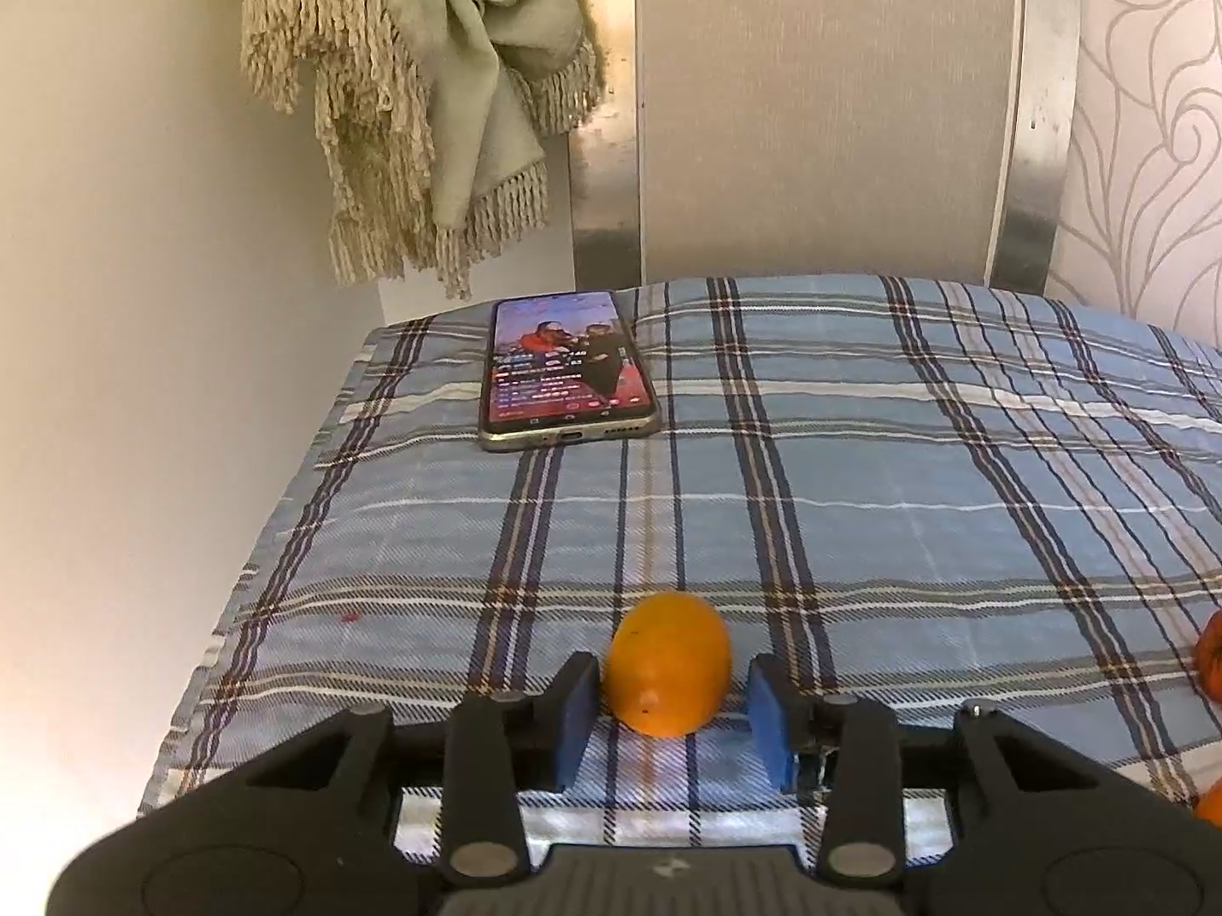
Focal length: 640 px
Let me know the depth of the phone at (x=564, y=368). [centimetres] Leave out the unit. 30.0
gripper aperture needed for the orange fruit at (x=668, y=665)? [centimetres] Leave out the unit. 2.9
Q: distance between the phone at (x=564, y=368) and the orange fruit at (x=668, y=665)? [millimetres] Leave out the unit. 200
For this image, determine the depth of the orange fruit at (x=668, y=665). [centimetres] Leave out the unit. 13.8
